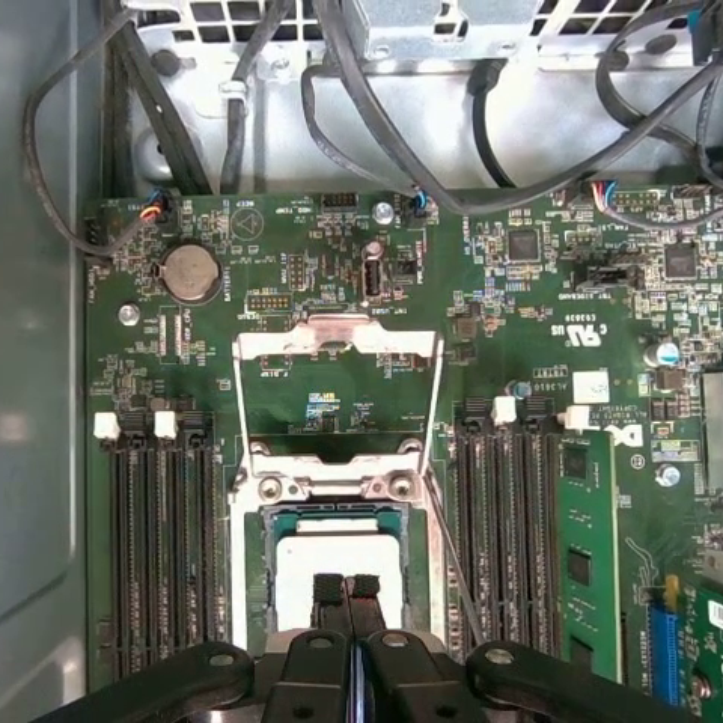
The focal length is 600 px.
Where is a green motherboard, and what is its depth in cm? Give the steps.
Location: (579, 327)
Edge pixels: (86, 455), (707, 455)
Apparent size = 707 - 86 = 621 px
Real size: about 22.5 cm
Depth = focal length * real size / apparent size = 600 * 22.5 / 621 = 21.7 cm
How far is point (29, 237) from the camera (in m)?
0.18
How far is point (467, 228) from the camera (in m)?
0.22
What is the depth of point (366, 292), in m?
0.21
